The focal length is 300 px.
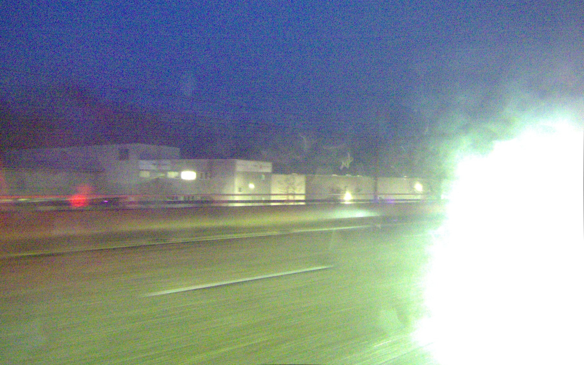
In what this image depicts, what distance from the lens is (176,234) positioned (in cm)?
744

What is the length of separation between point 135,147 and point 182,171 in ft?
45.6

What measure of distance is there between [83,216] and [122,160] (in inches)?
2367

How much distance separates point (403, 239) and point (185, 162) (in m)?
46.9

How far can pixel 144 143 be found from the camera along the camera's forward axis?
2288 inches

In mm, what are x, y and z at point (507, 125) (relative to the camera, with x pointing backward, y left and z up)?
(-22121, -15785, 4197)

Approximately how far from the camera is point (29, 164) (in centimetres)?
5136

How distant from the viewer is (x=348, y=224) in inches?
403

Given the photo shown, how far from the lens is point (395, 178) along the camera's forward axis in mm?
79143

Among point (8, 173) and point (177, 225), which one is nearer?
point (177, 225)

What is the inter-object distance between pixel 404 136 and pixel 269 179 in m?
27.2

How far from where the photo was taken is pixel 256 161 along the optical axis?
4907 centimetres

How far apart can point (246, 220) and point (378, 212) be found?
526cm

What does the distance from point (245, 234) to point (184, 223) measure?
1638 millimetres

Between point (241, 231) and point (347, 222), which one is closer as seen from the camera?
point (241, 231)

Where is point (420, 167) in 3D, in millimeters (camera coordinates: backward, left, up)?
(-46554, -19611, 2647)

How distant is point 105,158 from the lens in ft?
203

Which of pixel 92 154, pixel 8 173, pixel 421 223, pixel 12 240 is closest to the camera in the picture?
pixel 12 240

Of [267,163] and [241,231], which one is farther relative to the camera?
[267,163]

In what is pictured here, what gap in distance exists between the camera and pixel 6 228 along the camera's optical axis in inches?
230

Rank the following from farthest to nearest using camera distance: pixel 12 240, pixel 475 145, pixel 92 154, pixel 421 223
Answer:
pixel 92 154 > pixel 475 145 > pixel 421 223 > pixel 12 240

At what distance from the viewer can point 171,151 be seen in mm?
63395

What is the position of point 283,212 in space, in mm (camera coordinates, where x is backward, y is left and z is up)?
(-9115, 313, -802)
